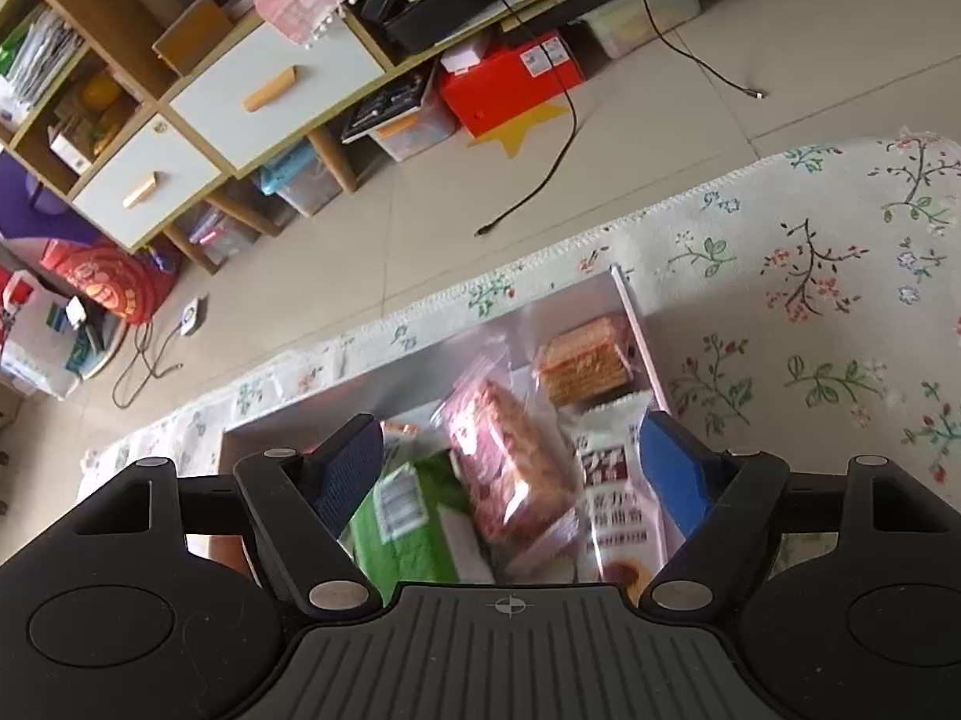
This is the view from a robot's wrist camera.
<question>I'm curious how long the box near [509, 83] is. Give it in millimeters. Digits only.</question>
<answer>222</answer>
